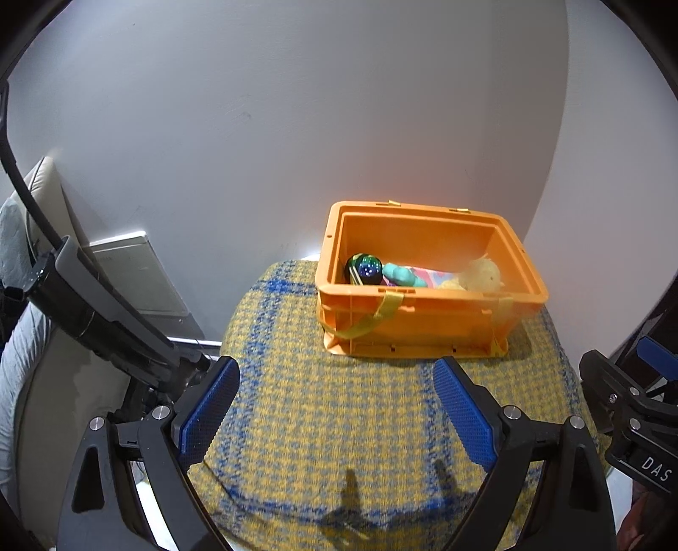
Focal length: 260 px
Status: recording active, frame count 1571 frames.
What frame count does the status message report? The reported frame count is 1571 frames.
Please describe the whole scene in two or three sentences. An open orange container with a few colourful items inside stands on a surface draped in yellow-and-blue plaid fabric, against a pale wall. Black gripper parts with blue pads extend into the foreground. On the left, a dark, upright device with a long handle stands near light-coloured furnishings.
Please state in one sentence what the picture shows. The picture shows an open orange bin holding several small items, resting on a surface covered with yellow-and-blue plaid fabric, with black gripper parts bearing blue pads in the foreground.
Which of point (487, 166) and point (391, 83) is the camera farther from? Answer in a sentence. When point (487, 166) and point (391, 83) are compared by camera distance, the farther is point (487, 166).
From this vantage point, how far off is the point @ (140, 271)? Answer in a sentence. Looking through the camera, the point @ (140, 271) is about 511 mm away.
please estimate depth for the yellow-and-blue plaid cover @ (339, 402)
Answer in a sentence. Measured from the camera, the yellow-and-blue plaid cover @ (339, 402) is 312 mm away.
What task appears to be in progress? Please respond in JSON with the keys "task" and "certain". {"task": "possibly handling the items in a container or placing items into it", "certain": false}
